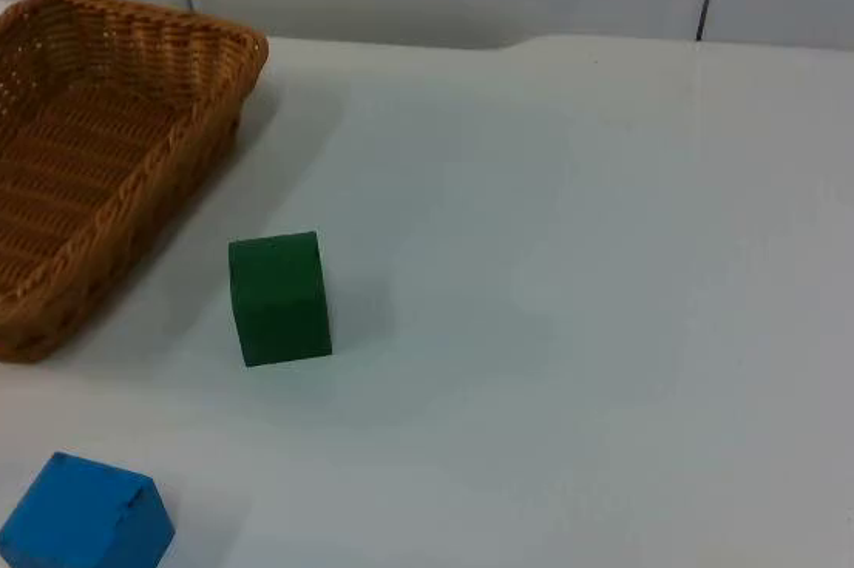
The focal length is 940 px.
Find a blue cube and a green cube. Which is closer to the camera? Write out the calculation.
Blue cube: at (84, 536), depth ≈ 39.3 cm
Green cube: at (280, 295), depth ≈ 48.3 cm
Depths: 39.3 < 48.3
Closer to the camera: blue cube
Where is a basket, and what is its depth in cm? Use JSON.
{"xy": [47, 161], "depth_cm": 62.1}
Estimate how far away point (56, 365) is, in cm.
52.1
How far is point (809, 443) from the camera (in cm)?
46.8
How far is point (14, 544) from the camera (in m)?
0.39
